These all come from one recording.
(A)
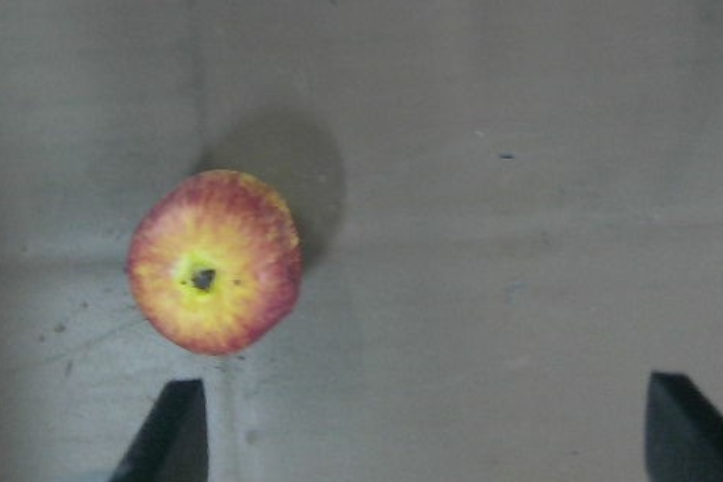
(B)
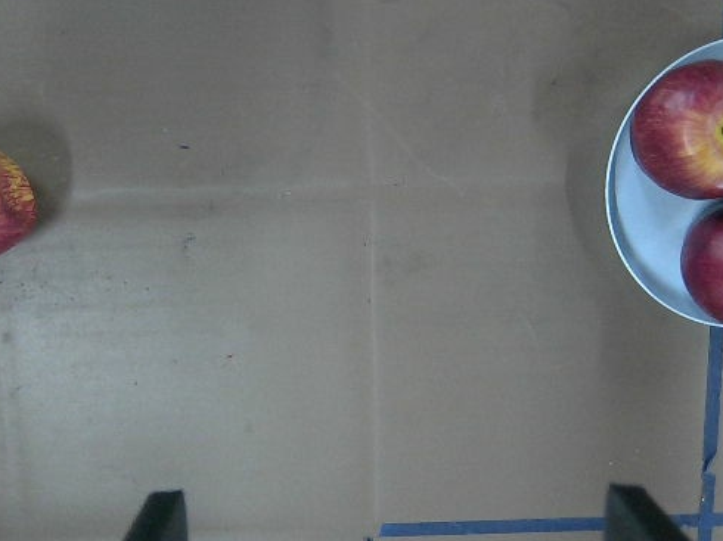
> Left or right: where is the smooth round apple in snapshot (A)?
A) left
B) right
A)
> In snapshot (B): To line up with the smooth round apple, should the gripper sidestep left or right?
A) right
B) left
A)
